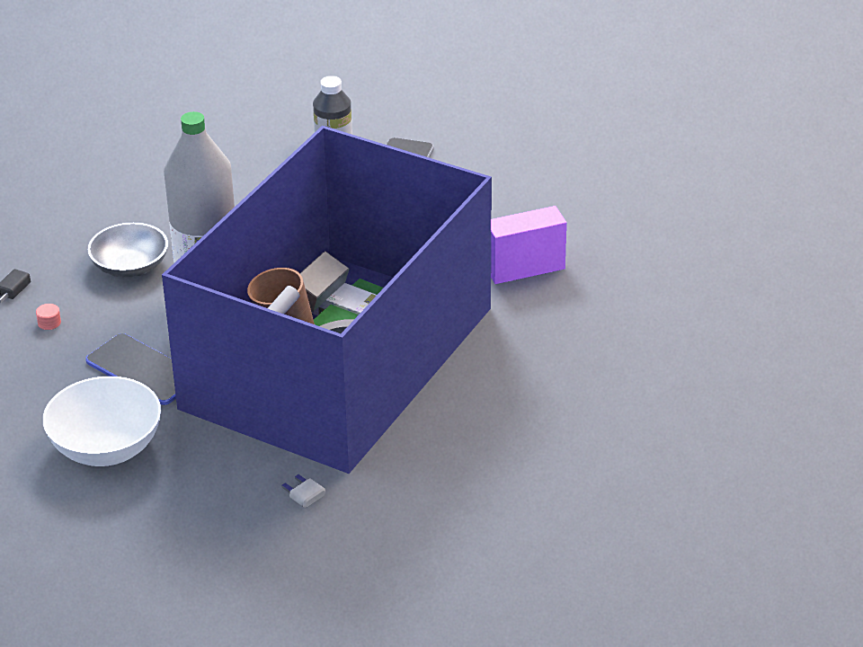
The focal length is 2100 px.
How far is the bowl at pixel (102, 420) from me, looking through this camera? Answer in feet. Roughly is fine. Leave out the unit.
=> 9
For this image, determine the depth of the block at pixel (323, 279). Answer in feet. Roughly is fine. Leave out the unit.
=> 9
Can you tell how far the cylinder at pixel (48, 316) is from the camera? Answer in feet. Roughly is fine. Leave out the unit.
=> 9
